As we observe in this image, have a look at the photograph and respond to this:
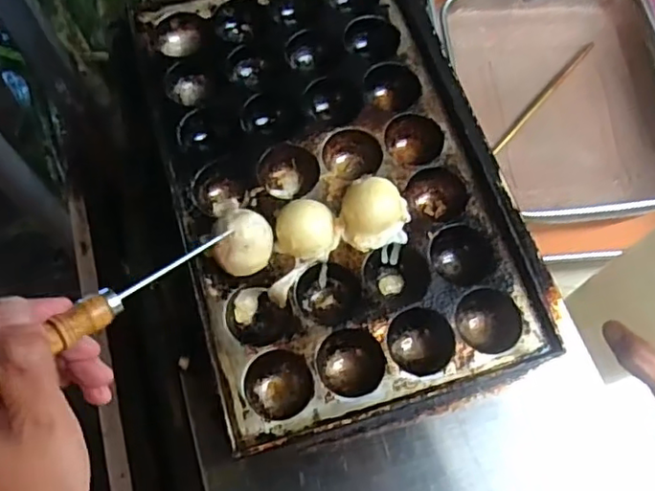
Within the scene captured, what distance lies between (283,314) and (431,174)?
139 mm

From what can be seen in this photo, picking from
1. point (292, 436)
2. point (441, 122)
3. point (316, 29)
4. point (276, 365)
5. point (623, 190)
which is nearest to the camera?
point (292, 436)

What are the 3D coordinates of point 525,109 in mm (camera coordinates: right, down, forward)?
(213, -146, 648)

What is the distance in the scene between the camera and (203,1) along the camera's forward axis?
45.1 cm

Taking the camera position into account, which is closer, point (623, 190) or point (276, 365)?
point (276, 365)

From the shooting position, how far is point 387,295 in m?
0.390

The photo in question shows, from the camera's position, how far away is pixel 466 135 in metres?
0.408

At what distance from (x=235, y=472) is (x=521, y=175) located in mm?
427

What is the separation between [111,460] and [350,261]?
0.956 ft

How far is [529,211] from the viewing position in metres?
0.591

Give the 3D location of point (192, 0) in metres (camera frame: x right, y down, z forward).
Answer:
(-0.101, -0.184, 0.450)

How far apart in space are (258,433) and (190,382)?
5.3cm

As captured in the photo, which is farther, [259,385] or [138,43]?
[138,43]

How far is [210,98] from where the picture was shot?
0.442 meters

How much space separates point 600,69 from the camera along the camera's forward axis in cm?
66.7

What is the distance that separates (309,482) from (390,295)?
0.126 m

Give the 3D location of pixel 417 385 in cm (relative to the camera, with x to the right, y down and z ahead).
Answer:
(5.3, 8.2, 35.0)

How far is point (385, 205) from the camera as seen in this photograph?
1.228 feet

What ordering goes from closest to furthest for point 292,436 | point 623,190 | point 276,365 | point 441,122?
point 292,436
point 276,365
point 441,122
point 623,190

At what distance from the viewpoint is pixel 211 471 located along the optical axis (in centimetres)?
33.6

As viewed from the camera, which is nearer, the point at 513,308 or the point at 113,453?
the point at 513,308

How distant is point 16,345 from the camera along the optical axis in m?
0.248
